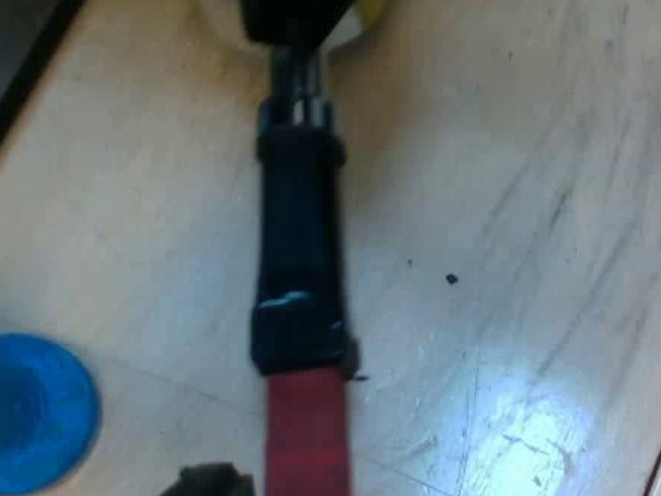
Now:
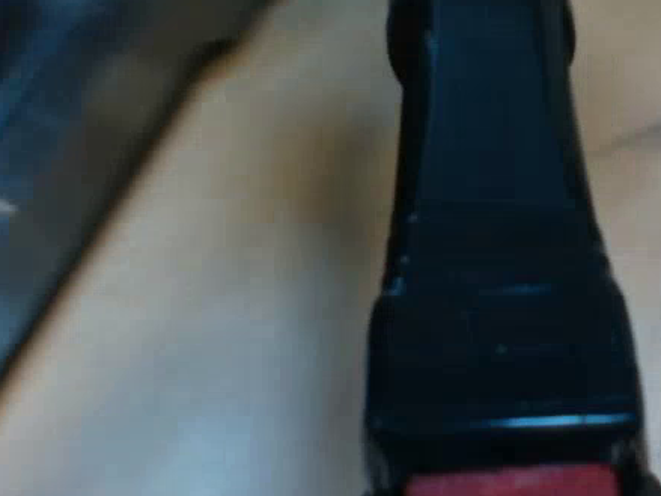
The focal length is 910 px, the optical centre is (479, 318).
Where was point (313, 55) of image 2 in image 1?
out of view
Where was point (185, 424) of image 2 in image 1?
[199, 168]
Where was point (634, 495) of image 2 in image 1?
on the gripper
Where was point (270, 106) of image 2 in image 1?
out of view
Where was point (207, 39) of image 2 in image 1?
out of view
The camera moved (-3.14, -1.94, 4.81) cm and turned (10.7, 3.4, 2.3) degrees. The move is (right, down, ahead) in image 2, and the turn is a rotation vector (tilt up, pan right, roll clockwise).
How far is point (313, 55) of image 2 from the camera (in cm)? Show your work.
In image 1: out of view, so can't triangulate
Depth ≈ 32.7 cm
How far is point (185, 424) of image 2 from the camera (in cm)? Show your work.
In image 1: (199, 168)
Lens distortion: small
Corrected for the turn = (199, 168) rotated by (-10.7, -3.4, -2.3) degrees = (140, 350)
Parallax in y = 350 - 424 = -74 px
Pixels from centre = 350 - 318 = 32 px
Depth = (focal length * move down - pixels from centre * move ahead) / parallax = (910 * (-1.94) - 32 * 4.81) / (-74) = (-1765.4 - 153.92) / (-74) = -1919.32 / (-74) = 25.9 cm
